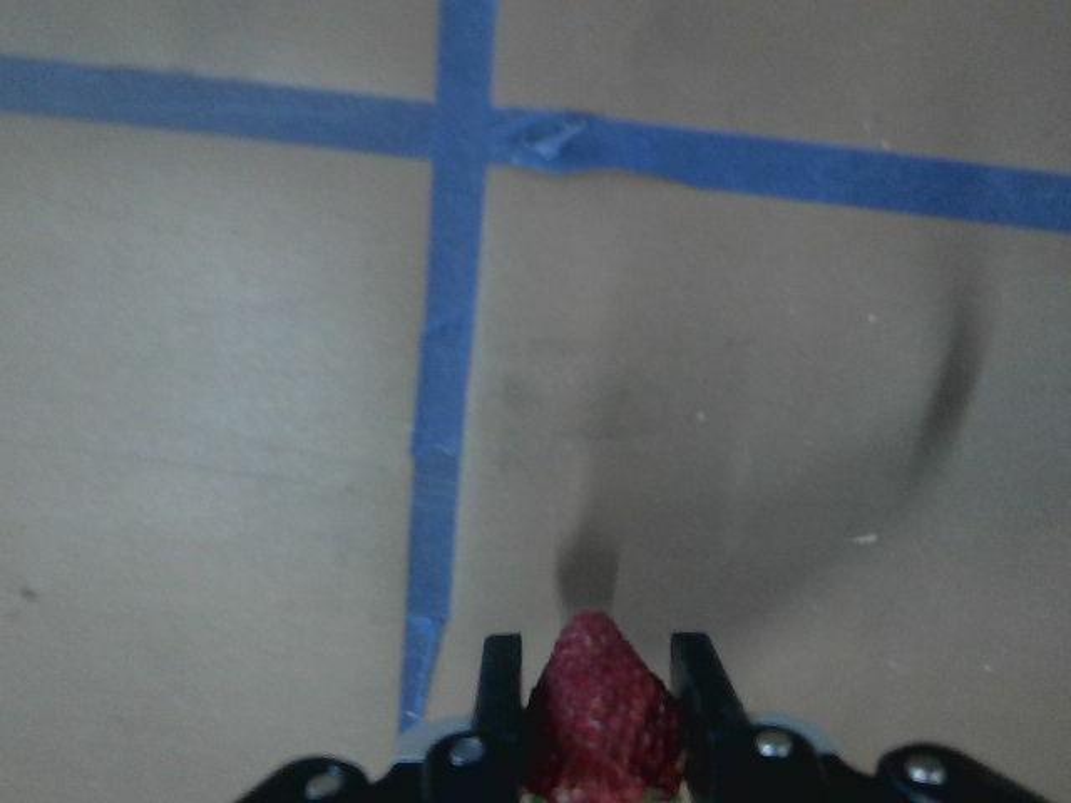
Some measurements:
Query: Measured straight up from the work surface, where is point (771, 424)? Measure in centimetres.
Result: 0.0 centimetres
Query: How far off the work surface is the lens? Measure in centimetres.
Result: 15.0 centimetres
